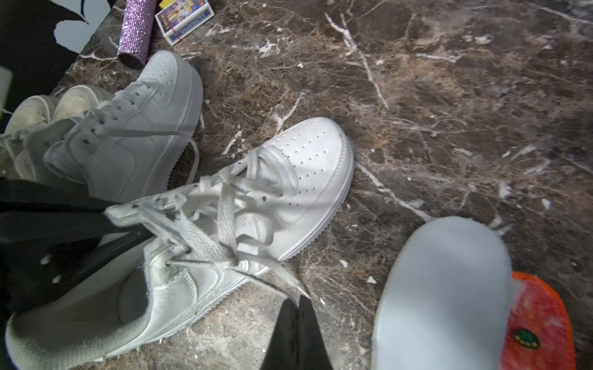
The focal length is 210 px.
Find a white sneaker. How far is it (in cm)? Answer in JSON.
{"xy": [120, 150], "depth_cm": 20.9}
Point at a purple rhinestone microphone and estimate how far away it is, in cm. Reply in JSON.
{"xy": [139, 14], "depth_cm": 34.8}
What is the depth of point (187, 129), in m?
0.28
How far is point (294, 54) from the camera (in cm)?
29.0
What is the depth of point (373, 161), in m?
0.23
